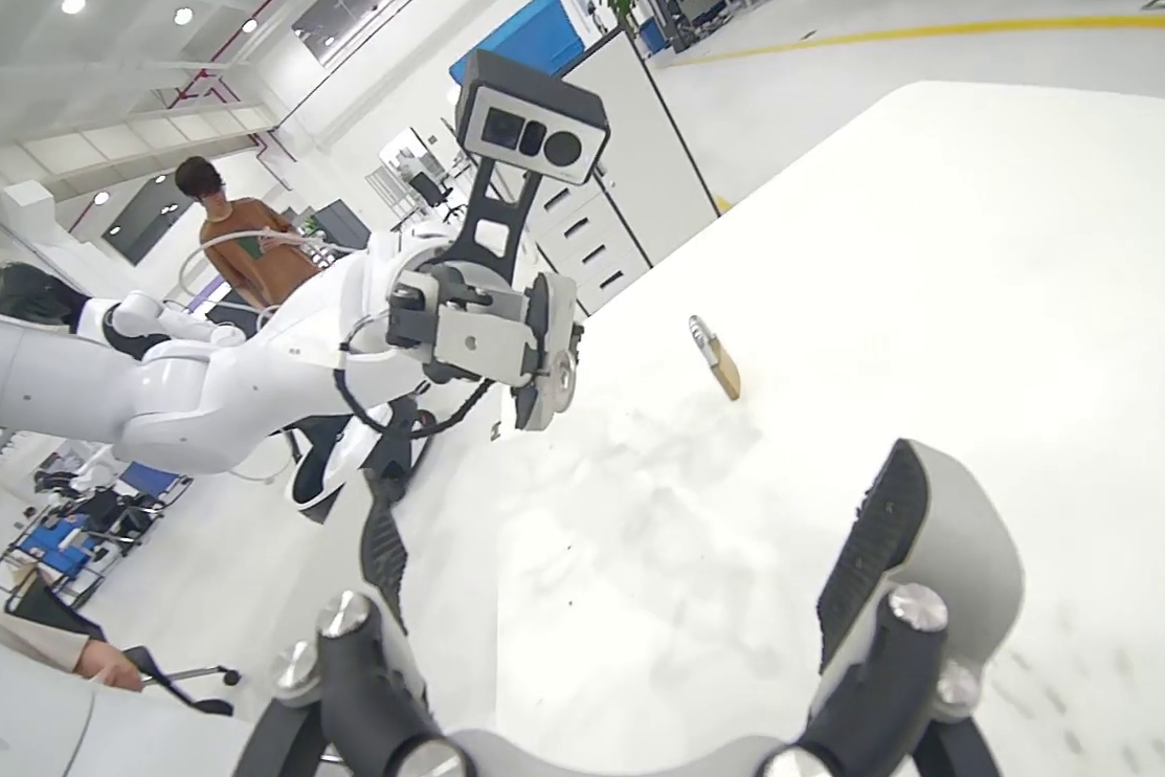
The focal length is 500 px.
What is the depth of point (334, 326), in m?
0.363
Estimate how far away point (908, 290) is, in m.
0.330
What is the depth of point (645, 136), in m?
2.097
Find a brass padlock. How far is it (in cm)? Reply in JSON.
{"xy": [720, 364], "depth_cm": 36.1}
